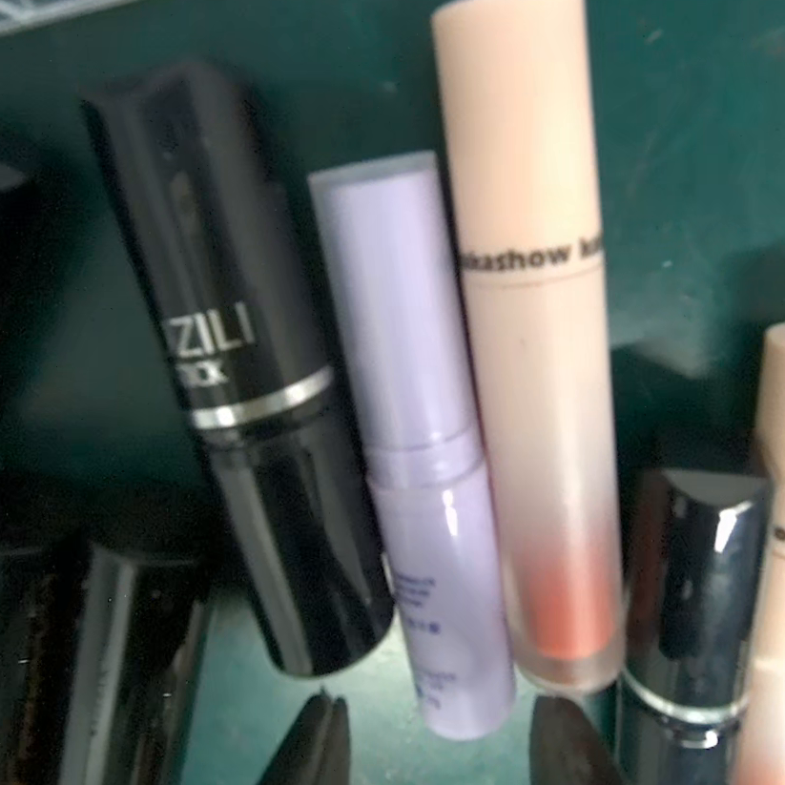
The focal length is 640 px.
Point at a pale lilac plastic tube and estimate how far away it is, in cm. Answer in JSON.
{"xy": [380, 213], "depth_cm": 8.0}
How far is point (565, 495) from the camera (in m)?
0.09
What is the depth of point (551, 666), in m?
0.10
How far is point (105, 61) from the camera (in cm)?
8.3
